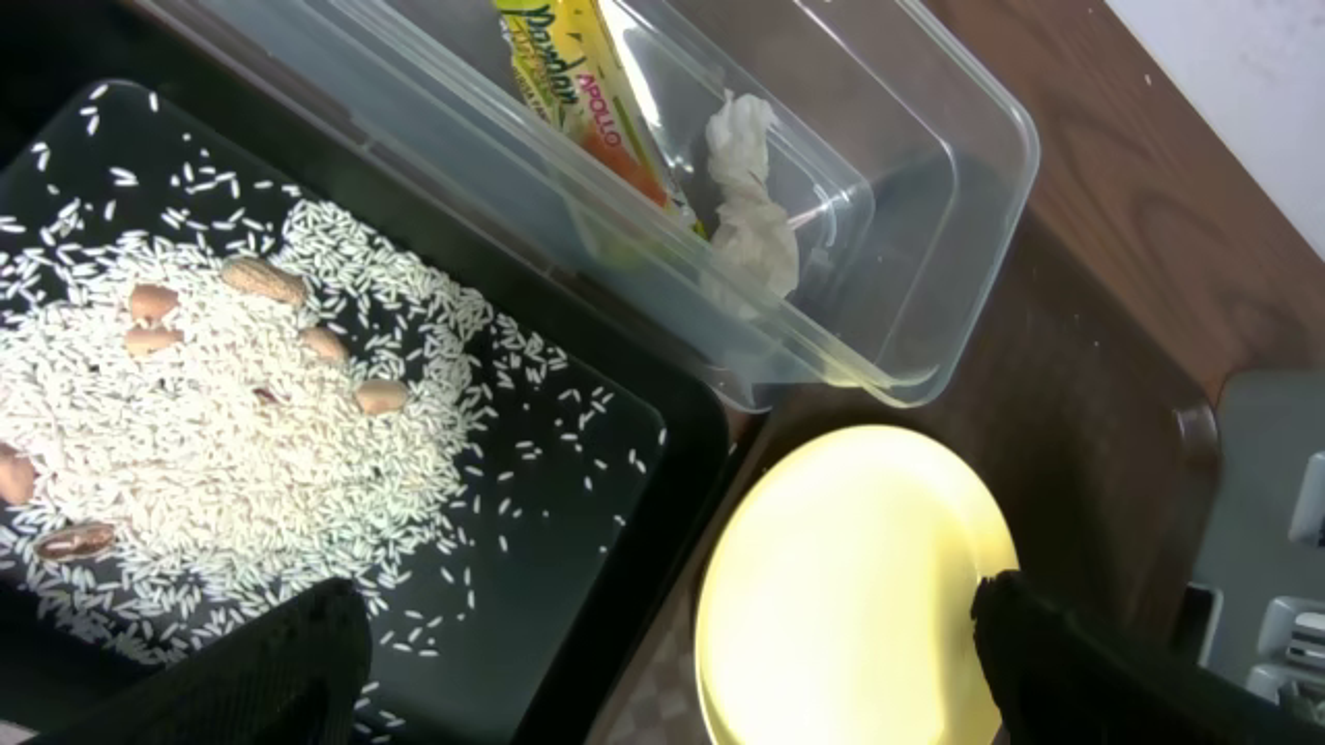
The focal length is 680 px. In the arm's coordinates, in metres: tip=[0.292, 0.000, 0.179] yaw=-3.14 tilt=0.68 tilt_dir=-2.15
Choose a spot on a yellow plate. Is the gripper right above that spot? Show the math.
Yellow plate: at (862, 545)
Where the gripper would land: (471, 499)
Gap right in the picture ~ 0.188 m
Gap up in the picture ~ -0.027 m
Picture right, in the arm's axes = (cos(yaw), sin(yaw)) = (cos(-3.14), sin(-3.14)) = (-1.000, -0.002)
Picture up, in the arm's axes = (-sin(yaw), cos(yaw)) = (0.002, -1.000)
Move = gap right * picture right + gap up * picture up = 0.188 * (-1.000, -0.002) + (-0.027) * (0.002, -1.000) = (-0.188, 0.027) m
Target = tip + move = (0.292, 0.000) + (-0.188, 0.027) = (0.104, 0.027) m
Length of the move = sqrt((-0.188)**2 + 0.027**2) = 0.190 m
Lined up (within 0.02 m)? 0.190 >= 0.02, so no
